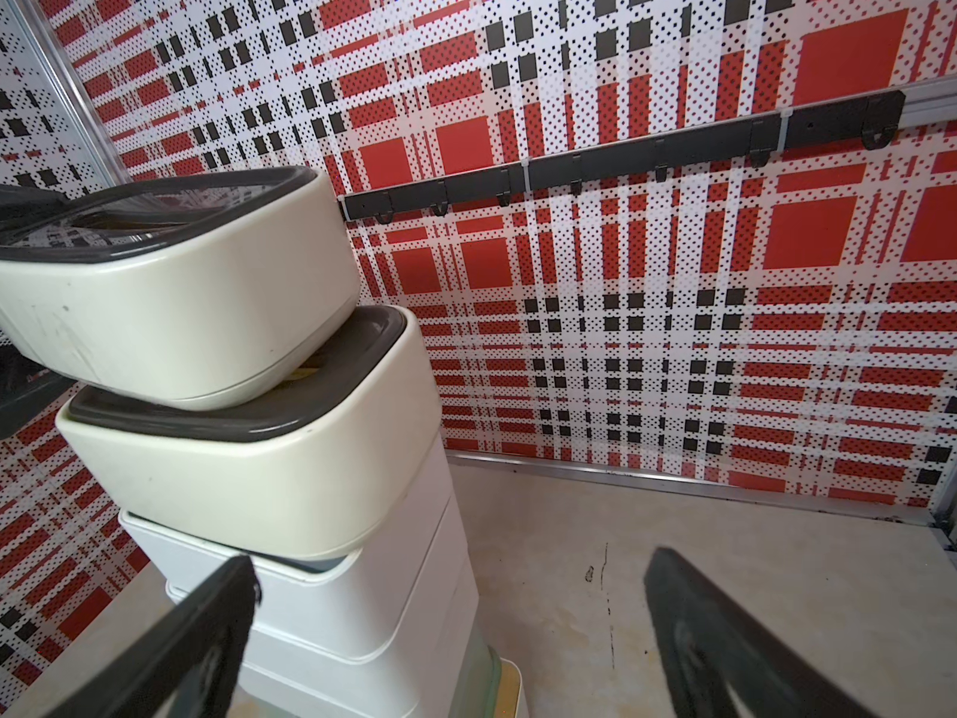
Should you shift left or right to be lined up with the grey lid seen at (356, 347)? left
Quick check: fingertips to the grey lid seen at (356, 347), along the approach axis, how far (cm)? 11.0
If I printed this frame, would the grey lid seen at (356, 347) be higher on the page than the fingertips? yes
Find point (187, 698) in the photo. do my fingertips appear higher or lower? higher
